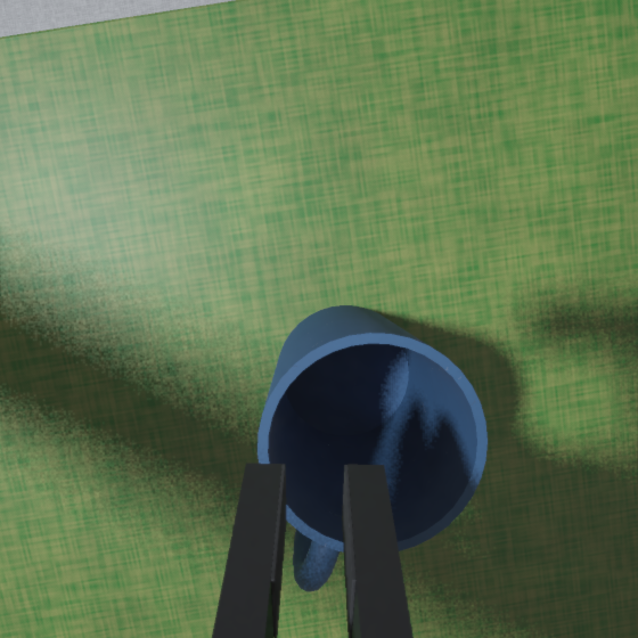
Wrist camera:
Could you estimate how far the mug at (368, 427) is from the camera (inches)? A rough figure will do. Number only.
9
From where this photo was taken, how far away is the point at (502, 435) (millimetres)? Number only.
232
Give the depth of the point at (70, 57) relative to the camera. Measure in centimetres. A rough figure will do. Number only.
21
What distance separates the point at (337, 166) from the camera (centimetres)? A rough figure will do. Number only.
21
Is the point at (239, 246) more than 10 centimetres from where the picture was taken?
Yes
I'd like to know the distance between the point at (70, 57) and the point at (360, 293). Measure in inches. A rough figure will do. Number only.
7
